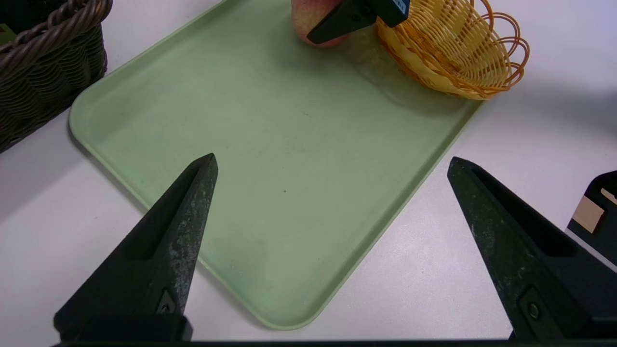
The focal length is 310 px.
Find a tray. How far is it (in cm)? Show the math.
Location: (326, 133)
Edges: (156, 45), (387, 225)
Size in the image = sqrt((387 - 156)**2 + (225 - 45)**2) = 293 px
Actual size ~ 27.2 cm
Depth = focal length * actual size / size in the image = 310 * 27.2 / 293 = 28.8 cm
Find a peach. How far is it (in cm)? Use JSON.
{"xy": [309, 18], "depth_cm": 28.3}
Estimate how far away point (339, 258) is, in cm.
26.2
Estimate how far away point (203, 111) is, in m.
0.285
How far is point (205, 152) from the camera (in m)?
0.273
